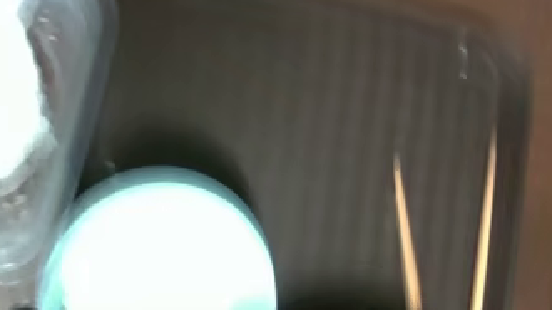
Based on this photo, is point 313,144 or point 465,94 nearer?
point 313,144

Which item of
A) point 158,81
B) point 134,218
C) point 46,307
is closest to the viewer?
point 46,307

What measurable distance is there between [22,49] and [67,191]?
83 mm

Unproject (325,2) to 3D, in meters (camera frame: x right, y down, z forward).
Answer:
(0.030, -0.096, 0.348)

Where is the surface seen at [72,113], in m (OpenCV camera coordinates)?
(-0.114, -0.023, 0.291)

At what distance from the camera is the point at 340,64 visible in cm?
35.4

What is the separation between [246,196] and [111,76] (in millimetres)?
108

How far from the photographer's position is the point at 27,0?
241mm

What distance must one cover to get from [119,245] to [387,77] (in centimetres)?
20.1

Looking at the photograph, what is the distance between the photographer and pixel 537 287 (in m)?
0.414

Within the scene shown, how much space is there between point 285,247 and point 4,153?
0.173 m

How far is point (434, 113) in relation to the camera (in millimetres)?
379

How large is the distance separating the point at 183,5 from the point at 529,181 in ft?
0.895

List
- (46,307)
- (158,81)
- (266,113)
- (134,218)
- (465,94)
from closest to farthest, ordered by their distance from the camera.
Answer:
(46,307) → (134,218) → (158,81) → (266,113) → (465,94)

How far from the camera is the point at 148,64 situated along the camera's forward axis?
308 millimetres

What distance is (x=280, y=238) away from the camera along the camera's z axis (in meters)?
0.339

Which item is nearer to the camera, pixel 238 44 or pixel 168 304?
pixel 168 304

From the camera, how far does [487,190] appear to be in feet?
1.286

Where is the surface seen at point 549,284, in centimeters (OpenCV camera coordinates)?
(19.2, 9.1, 41.8)

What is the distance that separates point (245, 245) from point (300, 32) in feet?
0.456

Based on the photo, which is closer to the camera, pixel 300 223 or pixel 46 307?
pixel 46 307

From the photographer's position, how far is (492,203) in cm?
39.3

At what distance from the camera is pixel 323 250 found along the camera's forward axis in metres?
0.350
